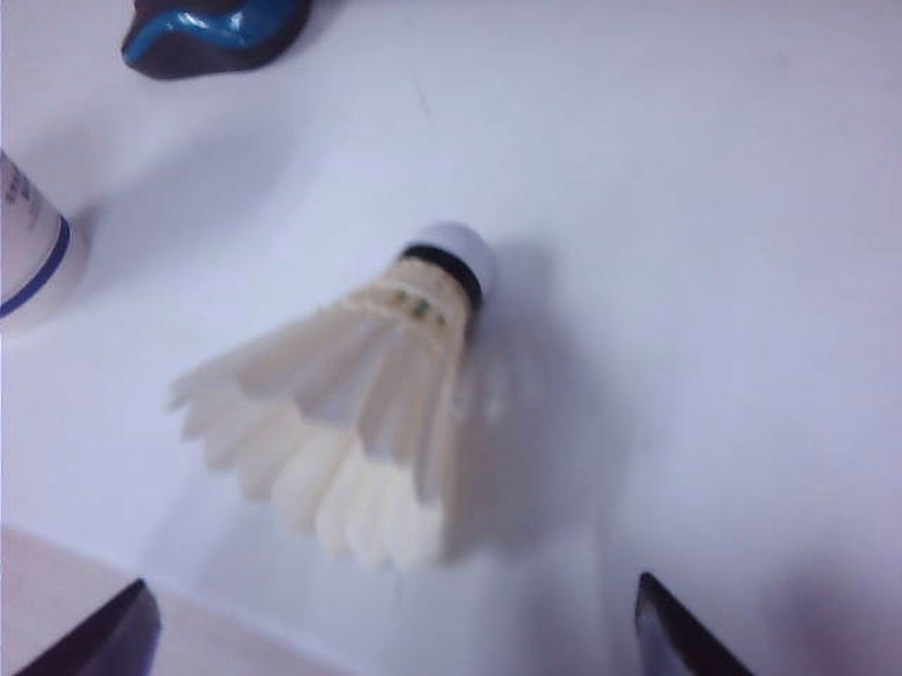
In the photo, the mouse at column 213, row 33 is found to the left of the gripper.
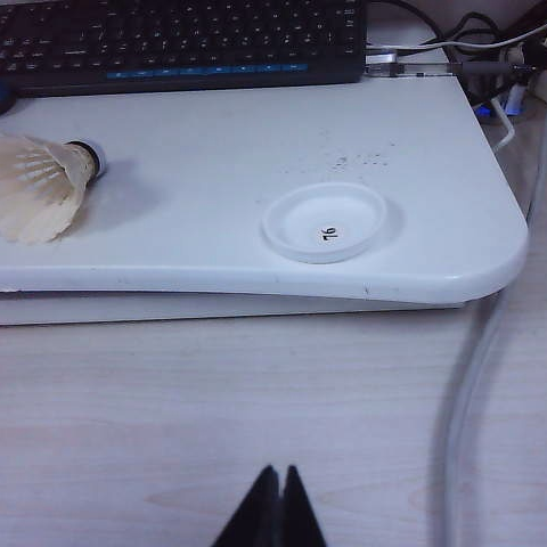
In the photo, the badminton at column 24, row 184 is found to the left of the gripper.
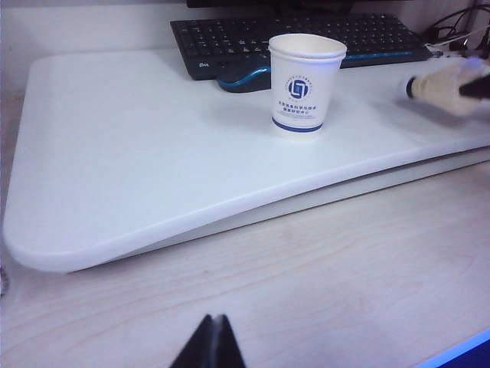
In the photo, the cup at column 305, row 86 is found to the right of the gripper.
